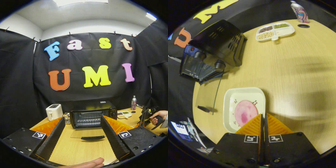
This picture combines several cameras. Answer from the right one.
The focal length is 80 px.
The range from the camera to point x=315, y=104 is 10.8 centimetres.
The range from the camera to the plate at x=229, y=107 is 22.4 centimetres.
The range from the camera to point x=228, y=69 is 24.8 centimetres.
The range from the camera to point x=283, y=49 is 19.5 centimetres.
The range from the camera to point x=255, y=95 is 18.5 centimetres.
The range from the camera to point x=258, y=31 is 28.6 centimetres.
